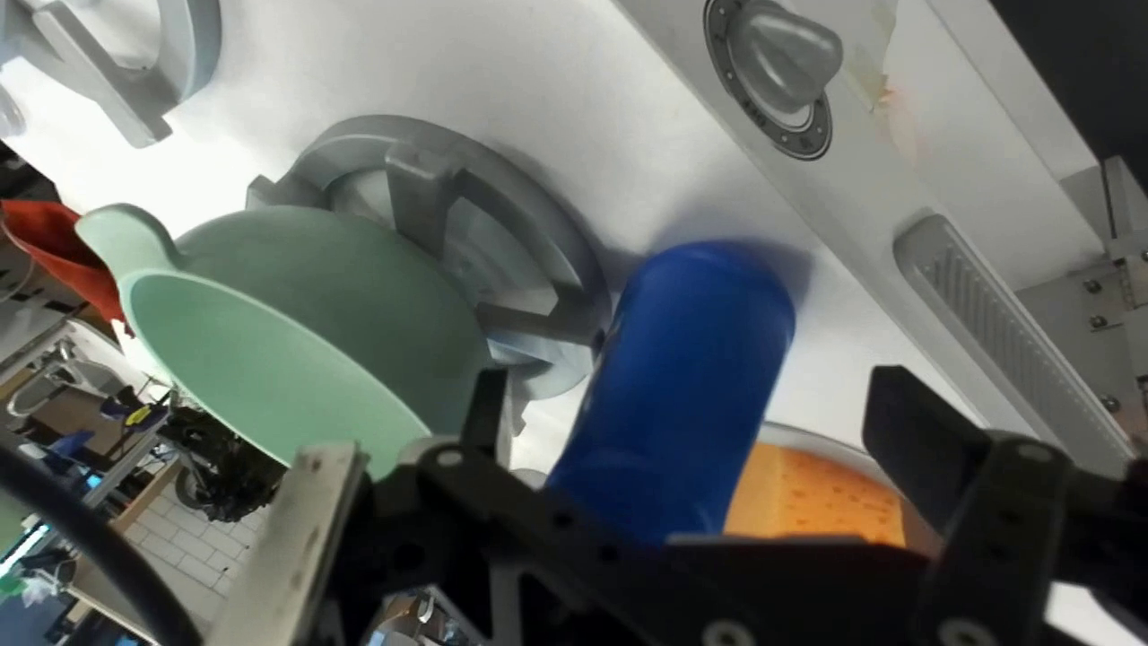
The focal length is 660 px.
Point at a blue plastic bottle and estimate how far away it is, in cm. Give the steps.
Location: (667, 423)
Opposite edges: (601, 356), (761, 421)
Size in the image = √((761 - 601)² + (421 - 356)²) = 173 px
Actual size ≈ 4.2 cm
Distance = focal length × actual size / size in the image = 660 × 4.2 / 173 = 16.0 cm
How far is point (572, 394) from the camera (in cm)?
27.5
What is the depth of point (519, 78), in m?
0.175
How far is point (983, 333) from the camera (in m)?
0.219
